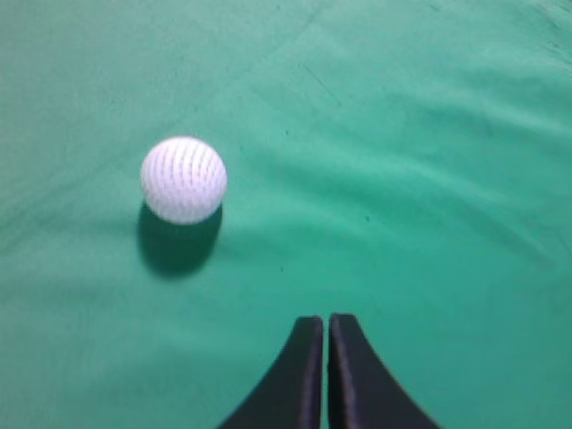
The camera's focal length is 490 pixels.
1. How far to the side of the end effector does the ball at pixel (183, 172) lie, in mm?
65 millimeters left
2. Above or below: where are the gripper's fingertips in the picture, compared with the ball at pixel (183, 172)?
below
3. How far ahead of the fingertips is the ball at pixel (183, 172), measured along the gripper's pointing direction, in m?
0.116 meters
